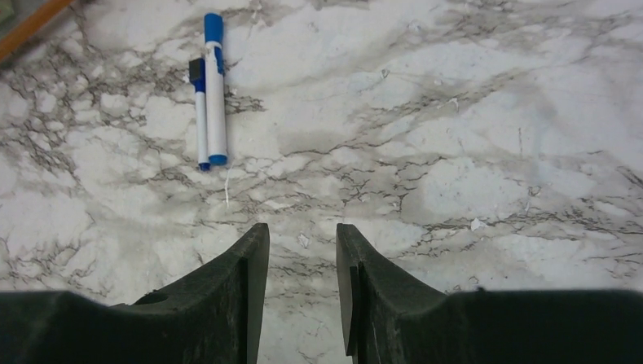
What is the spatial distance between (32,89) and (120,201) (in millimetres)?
192

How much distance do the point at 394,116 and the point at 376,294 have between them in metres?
0.211

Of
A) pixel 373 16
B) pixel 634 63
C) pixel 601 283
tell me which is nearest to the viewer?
pixel 601 283

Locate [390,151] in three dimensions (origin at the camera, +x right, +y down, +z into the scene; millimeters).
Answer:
(52, -22, 264)

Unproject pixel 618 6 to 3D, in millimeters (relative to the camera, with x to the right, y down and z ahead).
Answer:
(205, -121, 244)

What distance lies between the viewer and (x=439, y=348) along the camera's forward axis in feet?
0.133

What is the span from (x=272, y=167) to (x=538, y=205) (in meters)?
0.193

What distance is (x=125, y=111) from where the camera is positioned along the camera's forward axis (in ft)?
1.123

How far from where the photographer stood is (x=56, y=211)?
1.114ft

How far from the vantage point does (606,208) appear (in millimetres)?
220

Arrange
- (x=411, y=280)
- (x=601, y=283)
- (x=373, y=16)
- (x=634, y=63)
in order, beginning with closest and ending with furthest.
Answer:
(x=411, y=280), (x=601, y=283), (x=634, y=63), (x=373, y=16)

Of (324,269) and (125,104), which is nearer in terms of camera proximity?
(324,269)

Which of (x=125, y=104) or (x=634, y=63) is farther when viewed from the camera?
(x=125, y=104)

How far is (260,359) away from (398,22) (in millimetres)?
282

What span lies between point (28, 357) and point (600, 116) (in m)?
0.297

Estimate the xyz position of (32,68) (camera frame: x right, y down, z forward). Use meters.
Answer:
(-0.325, -0.127, 0.393)

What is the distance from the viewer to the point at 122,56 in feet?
1.178

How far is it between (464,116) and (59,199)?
1.237 ft

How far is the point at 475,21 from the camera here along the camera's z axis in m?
0.268

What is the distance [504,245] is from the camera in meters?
0.231

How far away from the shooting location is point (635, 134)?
0.225 m

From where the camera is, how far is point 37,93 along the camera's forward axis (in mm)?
382

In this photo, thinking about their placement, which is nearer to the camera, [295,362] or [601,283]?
[601,283]
